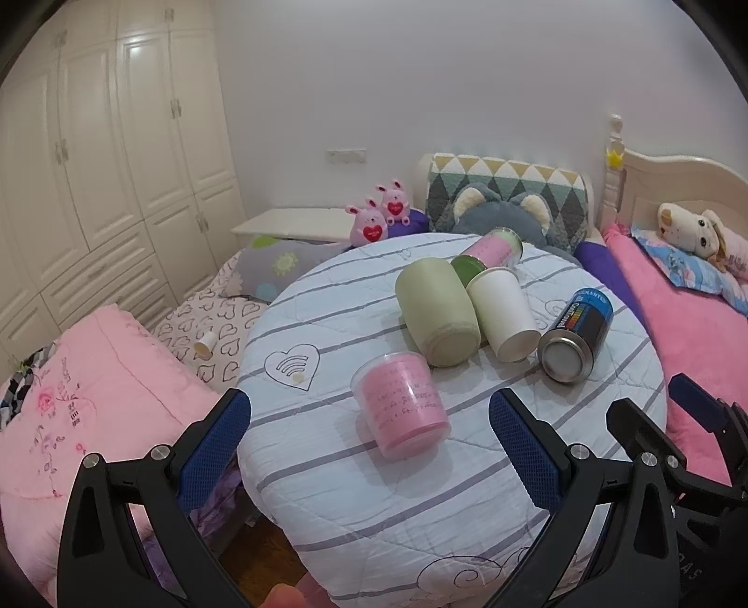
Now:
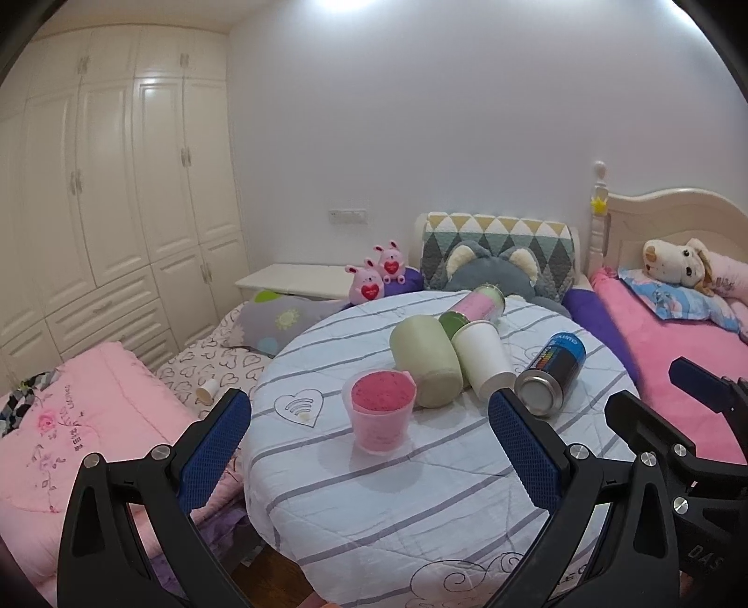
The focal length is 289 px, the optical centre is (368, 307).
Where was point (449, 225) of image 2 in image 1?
[456, 167]
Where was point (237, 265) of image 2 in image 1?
[234, 213]
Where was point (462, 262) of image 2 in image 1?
[470, 204]
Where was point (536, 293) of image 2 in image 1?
[548, 242]
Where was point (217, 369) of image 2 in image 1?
[215, 321]
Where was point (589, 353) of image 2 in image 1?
[614, 314]
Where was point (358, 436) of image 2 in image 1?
[360, 404]
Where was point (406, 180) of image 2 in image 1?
[410, 119]
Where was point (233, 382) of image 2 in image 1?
[231, 333]
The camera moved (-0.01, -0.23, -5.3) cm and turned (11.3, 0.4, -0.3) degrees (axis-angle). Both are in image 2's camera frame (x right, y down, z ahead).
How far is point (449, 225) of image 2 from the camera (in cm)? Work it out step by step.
In image 1: (456, 167)
Lens distortion: too large to triangulate
Depth by eye ≈ 120.0 cm
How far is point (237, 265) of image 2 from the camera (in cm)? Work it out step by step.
In image 1: (234, 213)
Lens distortion: too large to triangulate
Depth by eye ≈ 202.7 cm
